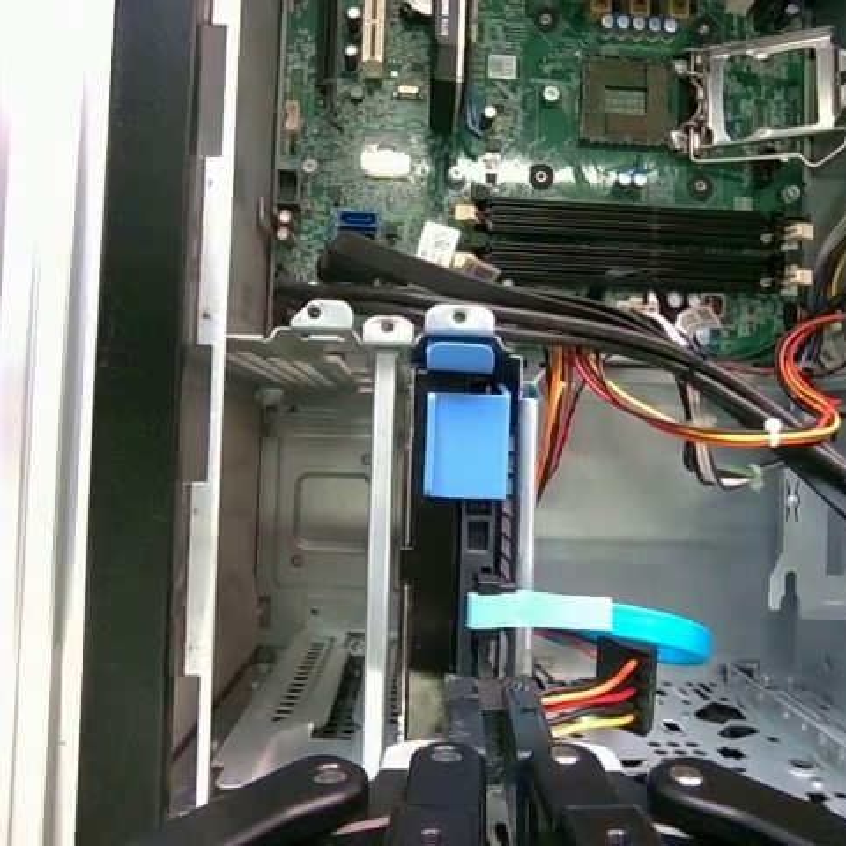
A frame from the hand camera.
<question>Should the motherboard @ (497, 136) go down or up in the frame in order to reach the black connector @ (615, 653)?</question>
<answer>Down</answer>
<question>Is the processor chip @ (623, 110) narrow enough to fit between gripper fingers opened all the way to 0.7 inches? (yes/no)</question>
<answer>No</answer>
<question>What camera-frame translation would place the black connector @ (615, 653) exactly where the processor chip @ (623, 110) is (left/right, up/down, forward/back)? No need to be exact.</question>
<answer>1 inch right, 8 inches up, 5 inches forward</answer>
